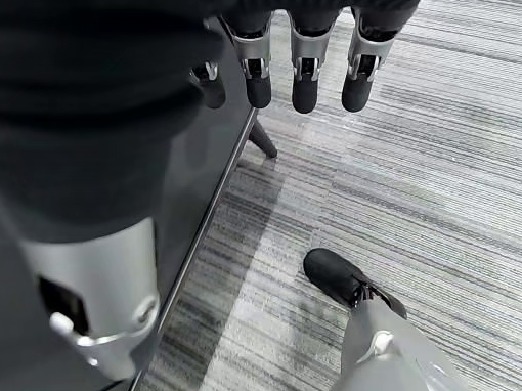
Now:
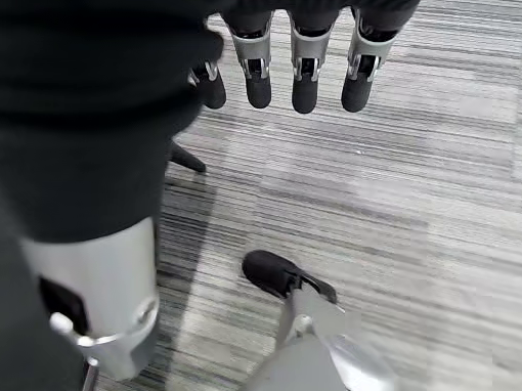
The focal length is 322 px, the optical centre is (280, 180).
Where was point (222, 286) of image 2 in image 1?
[279, 278]
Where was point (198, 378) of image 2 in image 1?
[241, 368]
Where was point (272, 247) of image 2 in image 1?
[339, 248]
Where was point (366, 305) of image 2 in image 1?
[440, 332]
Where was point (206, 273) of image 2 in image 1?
[263, 262]
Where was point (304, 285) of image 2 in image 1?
[375, 297]
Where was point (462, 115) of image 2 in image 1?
out of view
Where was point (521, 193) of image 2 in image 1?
out of view
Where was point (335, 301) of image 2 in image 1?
[404, 321]
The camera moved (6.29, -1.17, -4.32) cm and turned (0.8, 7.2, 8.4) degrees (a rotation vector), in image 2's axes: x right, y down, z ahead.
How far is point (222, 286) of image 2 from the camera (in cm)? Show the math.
Match in image 1: (279, 278)
Lens distortion: small
Corrected for the turn = (279, 278) rotated by (-0.8, -7.2, -8.4) degrees = (253, 286)
Disparity in x = 253 − 222 = 31 px
Pixels from centre = 253 − 280 = -27 px
Depth = (focal length × move right − pixels from centre × move ahead) / disparity = (322 × 6.29 − (-27) × (-4.32)) / 31 = (2025.38 − 116.64) / 31 = 1908.74 / 31 = 61.6 cm
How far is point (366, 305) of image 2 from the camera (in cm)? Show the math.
Match in image 1: (440, 332)
Lens distortion: small
Corrected for the turn = (440, 332) rotated by (-0.8, -7.2, -8.4) degrees = (412, 308)
Disparity in x = 412 − 366 = 46 px
Pixels from centre = 412 − 280 = 132 px
Depth = (focal length × move right − pixels from centre × move ahead) / disparity = (322 × 6.29 − 132 × (-4.32)) / 46 = (2025.38 − (-570.24)) / 46 = 2595.62 / 46 = 56.4 cm
